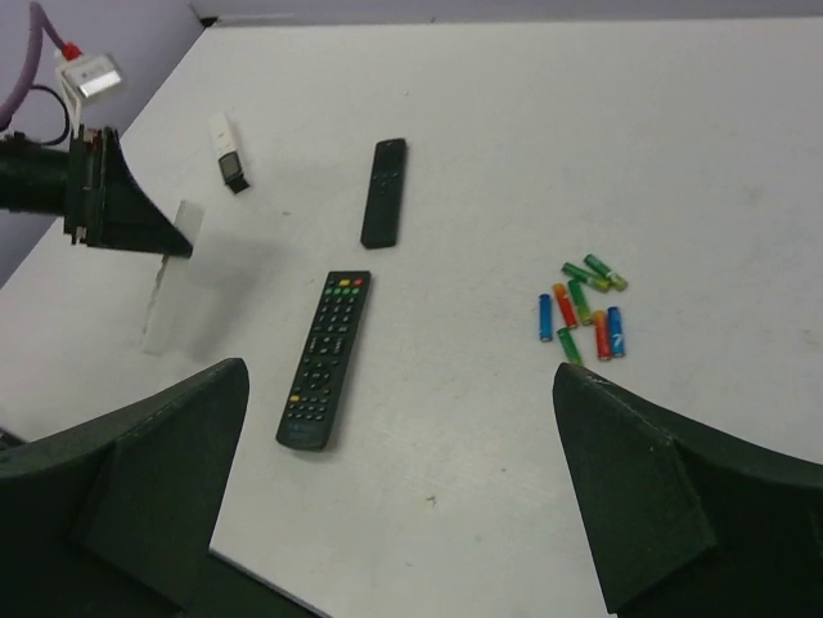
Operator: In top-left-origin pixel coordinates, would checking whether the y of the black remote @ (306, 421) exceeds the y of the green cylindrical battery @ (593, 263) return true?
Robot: Yes
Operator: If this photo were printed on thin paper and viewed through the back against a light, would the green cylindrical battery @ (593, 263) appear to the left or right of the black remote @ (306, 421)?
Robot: Left
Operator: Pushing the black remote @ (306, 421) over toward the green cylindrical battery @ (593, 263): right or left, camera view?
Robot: Right
